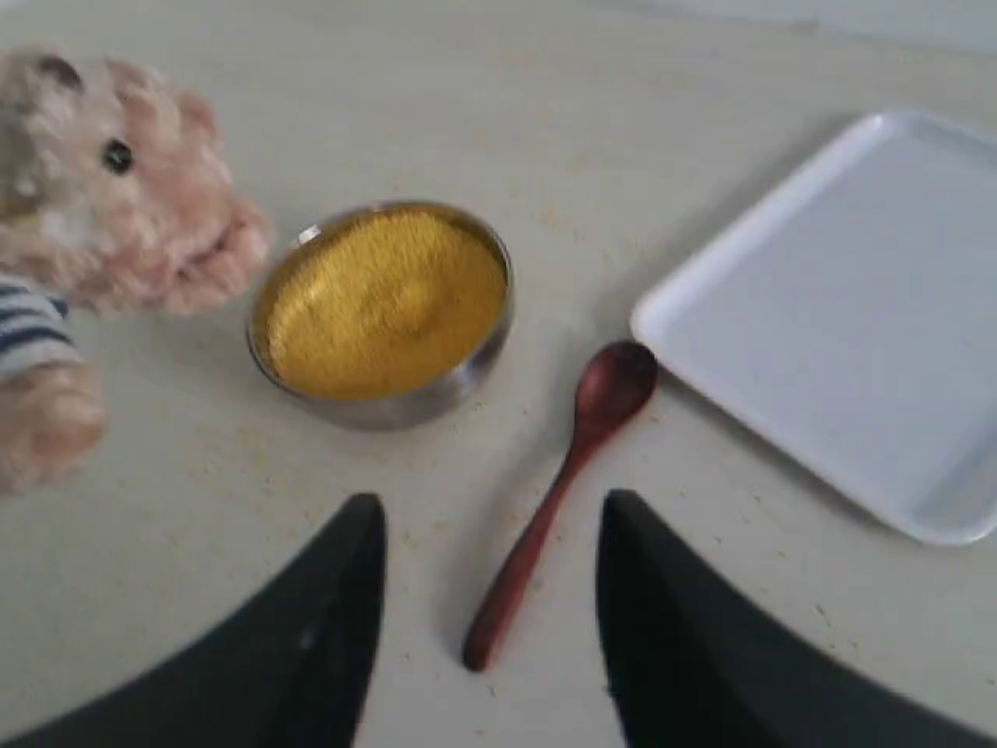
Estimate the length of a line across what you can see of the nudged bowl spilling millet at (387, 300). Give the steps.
Real size ≈ 13.0 cm
Edge pixels: (274, 373), (481, 240)
Size in pixels = √((481 - 274)² + (373 - 240)²) = 246 px
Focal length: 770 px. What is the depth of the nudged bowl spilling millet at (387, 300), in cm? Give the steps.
Depth = focal length · real size / size in pixels = 770 · 13.0 / 246 = 40.7 cm
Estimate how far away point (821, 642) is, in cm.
32.1
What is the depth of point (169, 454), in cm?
42.9
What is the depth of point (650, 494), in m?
0.372
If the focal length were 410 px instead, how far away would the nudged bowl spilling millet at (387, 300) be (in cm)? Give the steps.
Depth = focal length · real size / size in pixels = 410 · 13.0 / 246 = 21.7 cm
